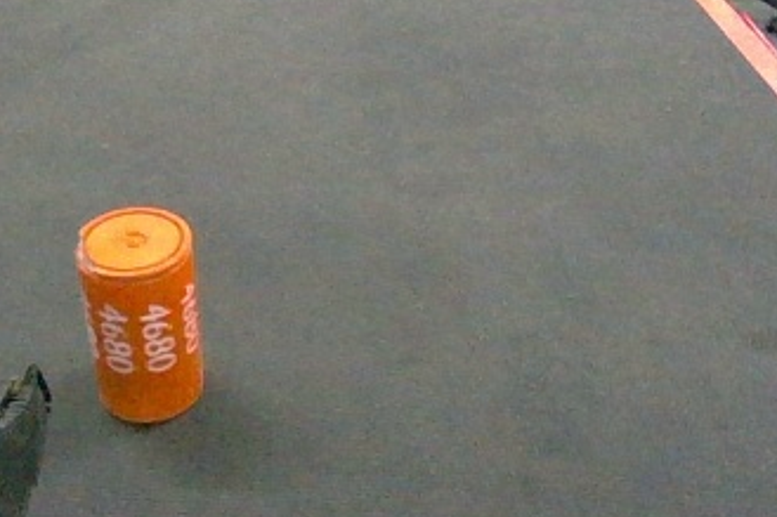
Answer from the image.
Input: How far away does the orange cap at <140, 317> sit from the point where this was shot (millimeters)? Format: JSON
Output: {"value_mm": 369}
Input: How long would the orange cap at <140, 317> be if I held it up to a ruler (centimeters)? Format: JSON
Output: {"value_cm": 9.1}
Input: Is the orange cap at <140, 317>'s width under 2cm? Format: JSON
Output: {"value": false}
